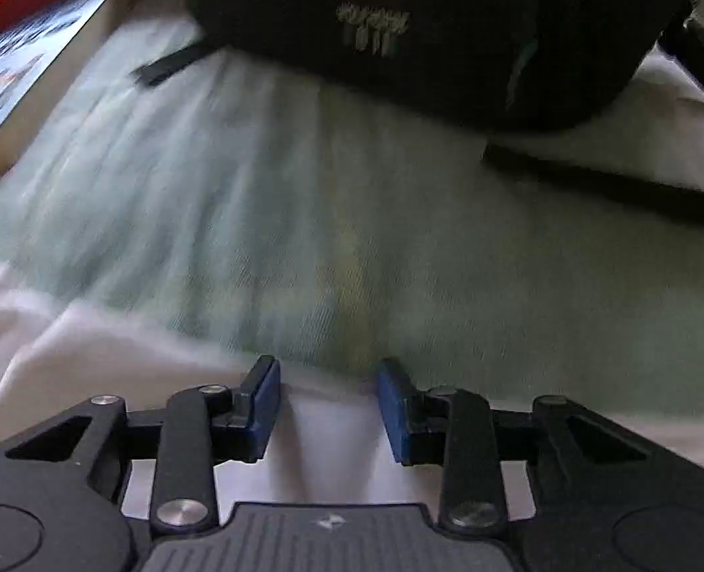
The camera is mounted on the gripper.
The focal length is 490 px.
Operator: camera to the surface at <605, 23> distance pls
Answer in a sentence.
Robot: The picture puts the surface at <605, 23> at a depth of 190 millimeters.
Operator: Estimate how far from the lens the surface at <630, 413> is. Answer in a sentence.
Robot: From where the picture was taken, the surface at <630, 413> is about 140 millimeters away.
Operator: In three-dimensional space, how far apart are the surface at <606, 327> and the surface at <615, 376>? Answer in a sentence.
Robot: A straight line from the surface at <606, 327> to the surface at <615, 376> would be 19 millimeters long.
